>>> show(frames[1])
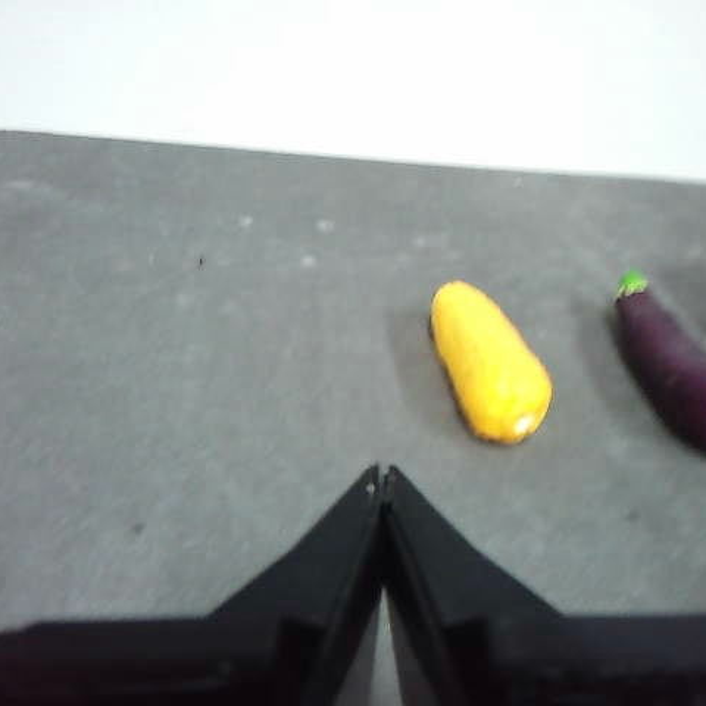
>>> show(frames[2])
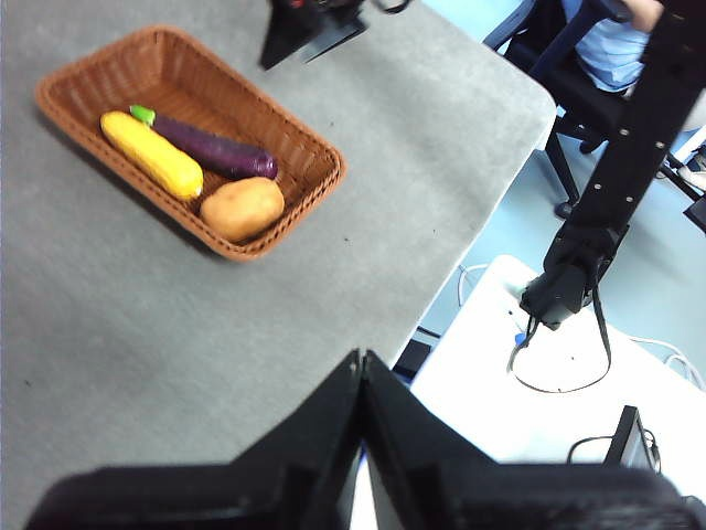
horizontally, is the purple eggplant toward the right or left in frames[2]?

Left

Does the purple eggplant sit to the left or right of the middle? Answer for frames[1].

Right

